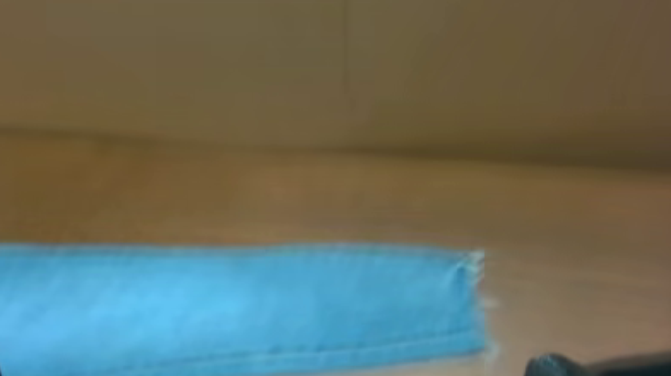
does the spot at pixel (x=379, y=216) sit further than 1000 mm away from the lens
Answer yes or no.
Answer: No
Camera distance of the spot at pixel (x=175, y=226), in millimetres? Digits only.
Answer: 754
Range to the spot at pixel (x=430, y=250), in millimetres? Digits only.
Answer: 703
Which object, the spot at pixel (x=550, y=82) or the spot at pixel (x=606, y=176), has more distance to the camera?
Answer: spot at pixel (x=606, y=176)
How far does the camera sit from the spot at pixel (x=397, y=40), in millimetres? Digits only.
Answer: 615
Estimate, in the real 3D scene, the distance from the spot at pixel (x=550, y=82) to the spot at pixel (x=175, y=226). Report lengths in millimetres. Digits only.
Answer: 501
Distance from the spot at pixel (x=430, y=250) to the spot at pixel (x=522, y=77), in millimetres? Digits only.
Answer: 226
